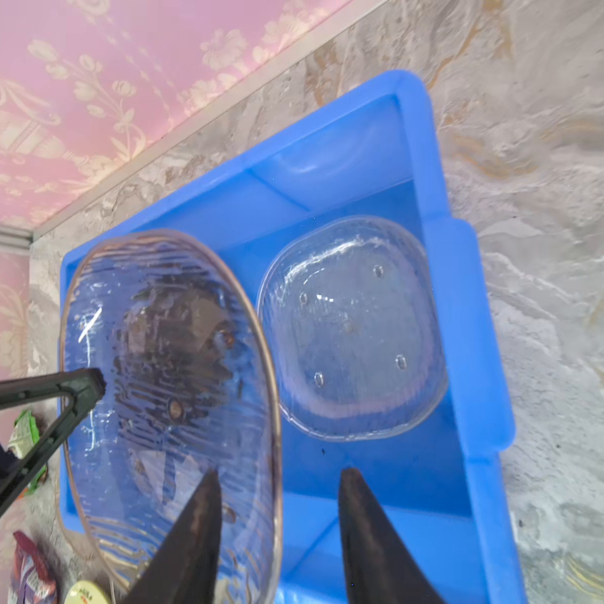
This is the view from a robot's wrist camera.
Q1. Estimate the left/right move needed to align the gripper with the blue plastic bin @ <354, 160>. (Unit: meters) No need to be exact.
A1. Right by 0.05 meters

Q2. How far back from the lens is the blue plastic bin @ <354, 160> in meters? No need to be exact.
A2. Approx. 0.22 meters

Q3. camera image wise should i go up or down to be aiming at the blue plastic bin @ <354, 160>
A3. Up

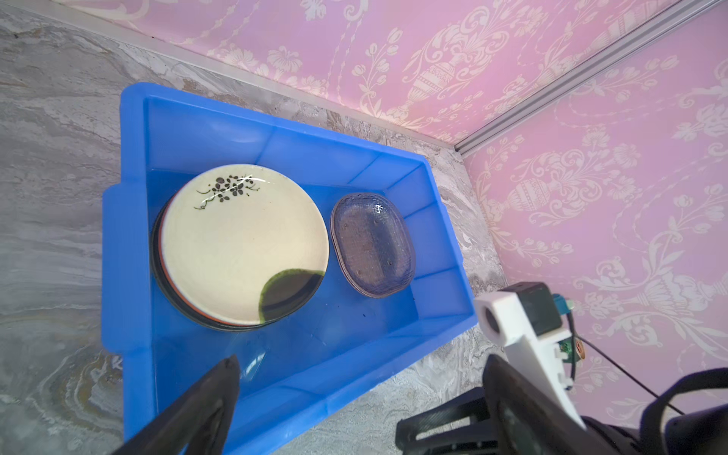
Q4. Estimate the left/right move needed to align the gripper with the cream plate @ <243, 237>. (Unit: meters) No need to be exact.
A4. Left by 0.11 meters

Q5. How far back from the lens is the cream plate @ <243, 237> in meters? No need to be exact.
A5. Approx. 0.26 meters

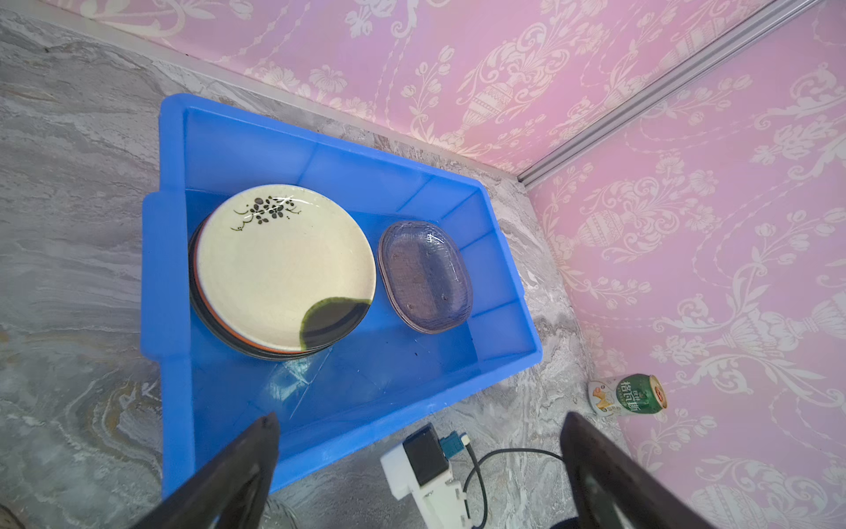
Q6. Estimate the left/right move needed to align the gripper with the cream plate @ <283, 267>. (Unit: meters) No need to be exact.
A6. Left by 0.12 meters

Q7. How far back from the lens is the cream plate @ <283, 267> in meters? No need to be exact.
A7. Approx. 0.27 meters

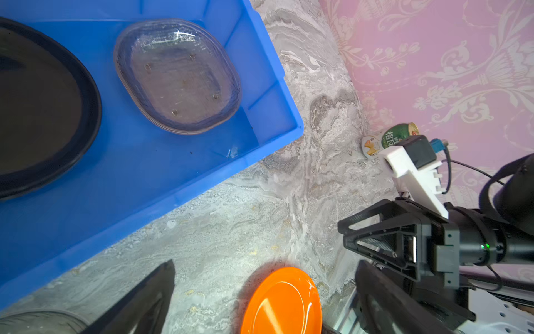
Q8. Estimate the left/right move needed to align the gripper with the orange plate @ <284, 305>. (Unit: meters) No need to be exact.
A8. Right by 0.03 meters

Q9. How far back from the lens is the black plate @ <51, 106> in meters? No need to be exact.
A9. Approx. 0.17 meters

